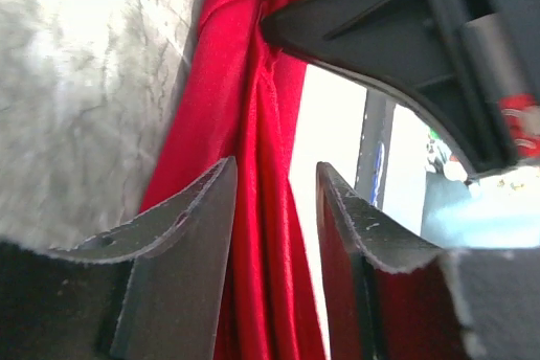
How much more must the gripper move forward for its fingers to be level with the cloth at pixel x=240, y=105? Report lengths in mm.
approximately 41mm

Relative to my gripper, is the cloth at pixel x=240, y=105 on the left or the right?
left

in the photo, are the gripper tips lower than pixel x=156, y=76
yes

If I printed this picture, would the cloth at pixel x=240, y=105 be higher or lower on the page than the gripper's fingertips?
higher

